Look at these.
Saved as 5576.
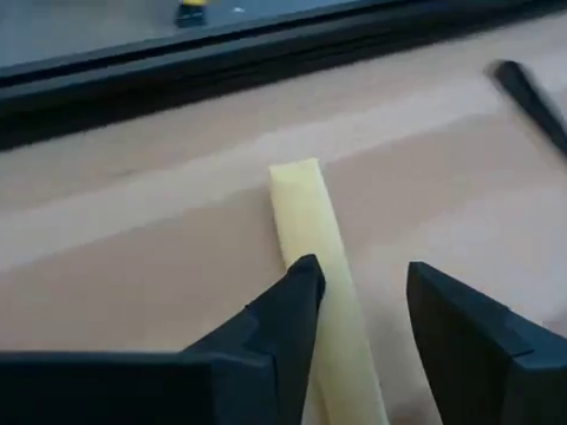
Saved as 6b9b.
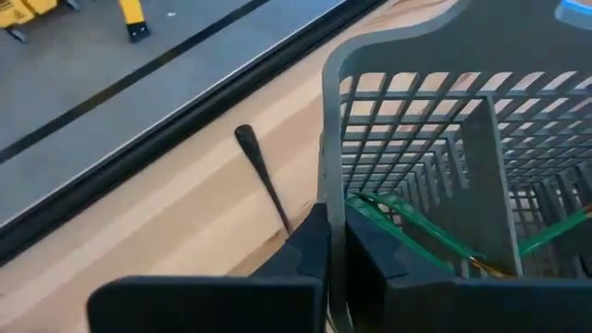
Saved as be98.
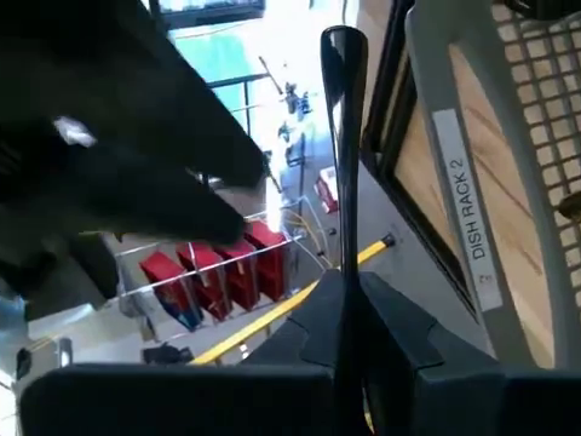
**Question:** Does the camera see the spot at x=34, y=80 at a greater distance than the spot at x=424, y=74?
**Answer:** no

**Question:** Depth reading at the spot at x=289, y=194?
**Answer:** roughly 361.9 cm

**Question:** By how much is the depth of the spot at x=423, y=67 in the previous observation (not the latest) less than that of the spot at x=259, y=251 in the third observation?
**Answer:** 346.5 cm

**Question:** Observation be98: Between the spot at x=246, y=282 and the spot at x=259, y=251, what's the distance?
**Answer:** roughly 35.9 cm

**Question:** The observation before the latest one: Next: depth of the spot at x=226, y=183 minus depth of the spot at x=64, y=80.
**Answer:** roughly -111.3 cm

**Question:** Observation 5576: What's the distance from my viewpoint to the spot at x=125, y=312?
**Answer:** roughly 11.5 cm

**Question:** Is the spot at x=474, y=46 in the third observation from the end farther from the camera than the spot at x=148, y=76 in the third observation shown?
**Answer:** yes

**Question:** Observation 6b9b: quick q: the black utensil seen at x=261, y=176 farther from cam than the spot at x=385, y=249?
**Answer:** yes

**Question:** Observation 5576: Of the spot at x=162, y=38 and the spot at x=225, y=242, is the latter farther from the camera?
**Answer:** no

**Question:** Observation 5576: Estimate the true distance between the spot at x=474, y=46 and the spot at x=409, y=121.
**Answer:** roughly 7.6 cm

